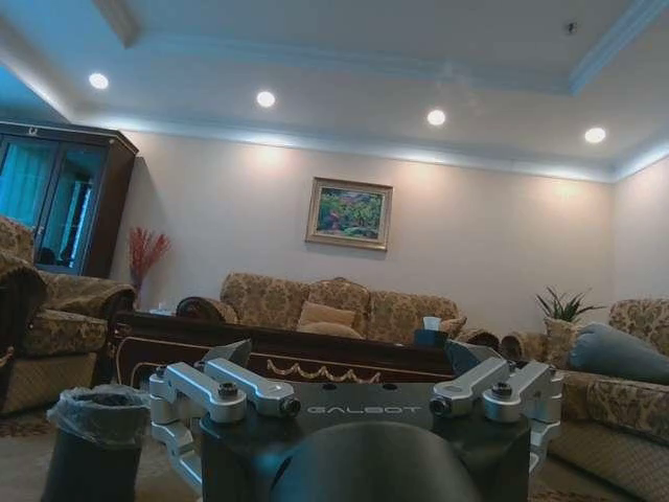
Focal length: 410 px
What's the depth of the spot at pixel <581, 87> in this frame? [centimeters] roughly 302.0 cm
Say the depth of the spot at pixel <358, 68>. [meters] roughly 3.152 m
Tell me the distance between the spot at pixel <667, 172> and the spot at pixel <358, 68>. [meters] roughly 2.777 m
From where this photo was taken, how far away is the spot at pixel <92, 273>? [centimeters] roughly 355.9 cm
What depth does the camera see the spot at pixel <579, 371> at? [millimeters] roughly 2172 mm
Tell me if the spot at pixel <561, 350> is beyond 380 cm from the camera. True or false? false
